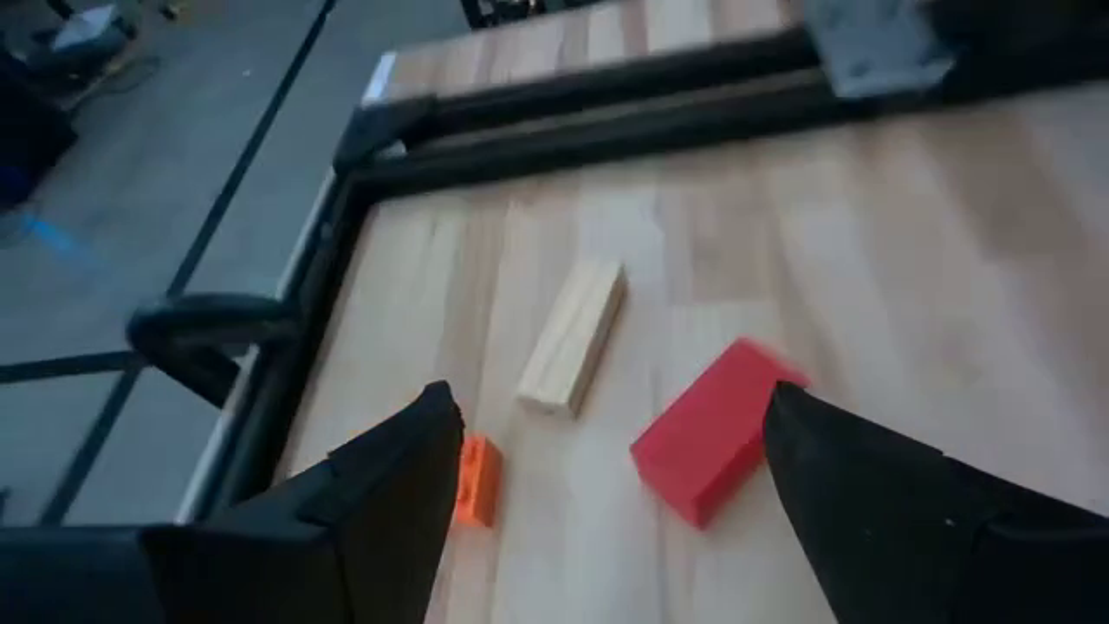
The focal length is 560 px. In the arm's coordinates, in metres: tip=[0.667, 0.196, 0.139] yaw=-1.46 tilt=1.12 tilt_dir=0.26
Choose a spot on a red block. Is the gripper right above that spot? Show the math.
Red block: at (714, 427)
Where the gripper would land: (689, 594)
Error right in the image ≈ 0.019 m
Error up in the image ≈ 0.042 m
Image right, in the arm's axes = (cos(yaw), sin(yaw)) = (cos(-1.46), sin(-1.46)) = (0.111, -0.994)
Image up, in the arm's axes = (-sin(yaw), cos(yaw)) = (0.994, 0.111)
Move = error right × image right + error up × image up = 0.019 × (0.111, -0.994) + 0.042 × (0.994, 0.111) = (0.044, -0.014) m
Goal = tip + move = (0.667, 0.196) + (0.044, -0.014) = (0.711, 0.182) m
Distance to move = √(0.044² + (-0.014)²) = 0.046 m
Lined up (within 0.02 m)? 0.046 ≥ 0.02, so no
